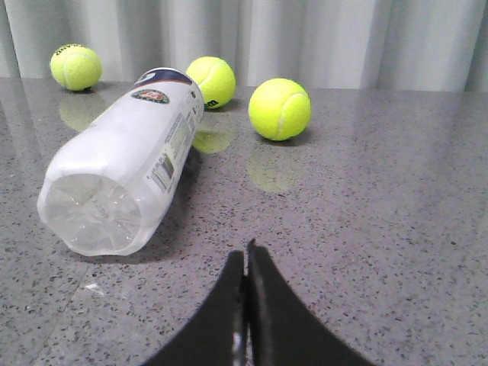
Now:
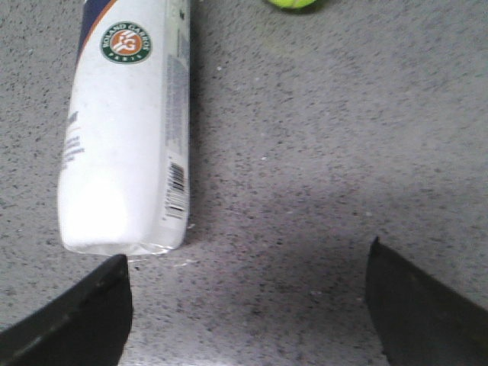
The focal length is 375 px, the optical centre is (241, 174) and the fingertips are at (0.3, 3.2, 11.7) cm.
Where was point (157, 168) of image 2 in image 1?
[153, 144]
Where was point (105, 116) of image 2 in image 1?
[123, 114]
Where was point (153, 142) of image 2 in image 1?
[155, 132]
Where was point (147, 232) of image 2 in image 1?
[130, 174]
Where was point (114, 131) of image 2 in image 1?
[127, 119]
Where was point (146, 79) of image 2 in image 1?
[159, 110]
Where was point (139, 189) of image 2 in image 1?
[135, 146]
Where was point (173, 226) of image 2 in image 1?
[155, 191]
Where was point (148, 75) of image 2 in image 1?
[162, 109]
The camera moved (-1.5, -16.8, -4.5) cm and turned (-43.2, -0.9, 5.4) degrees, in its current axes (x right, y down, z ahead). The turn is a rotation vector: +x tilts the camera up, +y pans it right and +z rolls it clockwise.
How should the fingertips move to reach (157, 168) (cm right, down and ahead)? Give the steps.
Match in image 1: (153, 144)
Lens distortion: small
With the camera's turn undone = (153, 144) rotated by (43.2, 0.9, -5.4) degrees = (99, -222)
Disparity in y = -222 - 168 = -390 px
Pixels from centre = -222 - 174 = -396 px
Depth = (focal length * move down - pixels from centre * move ahead) / disparity = (375 * (-16.8) - (-396) * (-4.5)) / (-390) = (-6300 - 1782) / (-390) = -8082 / (-390) = 20.7 cm
Right of the camera = (x - centre x) * depth / focal length = (157 - 241) * 20.7 / 375 = -4.6 cm
Down from the camera = (y - centre y) * depth / focal length = (168 - 174) * 20.7 / 375 = -0.3 cm
Offset = (right, down, depth) - fingertips = (-4.6, -0.3, 20.7) - (0.3, 3.2, 11.7) = (-4.9, -3.5, 9.0) cm
Is that point where the fingertips would close? no
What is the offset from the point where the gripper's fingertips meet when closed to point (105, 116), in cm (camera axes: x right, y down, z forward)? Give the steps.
Match in image 1: (123, 114)
Lens distortion: small
With the camera's turn undone = (123, 114) rotated by (43.2, 0.9, -5.4) degrees = (36, -284)
Disparity in y = -284 - 116 = -400 px
Pixels from centre = -284 - 174 = -458 px
Depth = (focal length * move down - pixels from centre * move ahead) / disparity = (375 * (-16.8) - (-458) * (-4.5)) / (-400) = (-6300 - 2061) / (-400) = -8361 / (-400) = 20.9 cm
Right of the camera = (x - centre x) * depth / focal length = (105 - 241) * 20.9 / 375 = -7.6 cm
Down from the camera = (y - centre y) * depth / focal length = (116 - 174) * 20.9 / 375 = -3.2 cm
Offset = (right, down, depth) - fingertips = (-7.6, -3.2, 20.9) - (0.3, 3.2, 11.7) = (-7.9, -6.4, 9.2) cm
Is that point where the fingertips would close? no
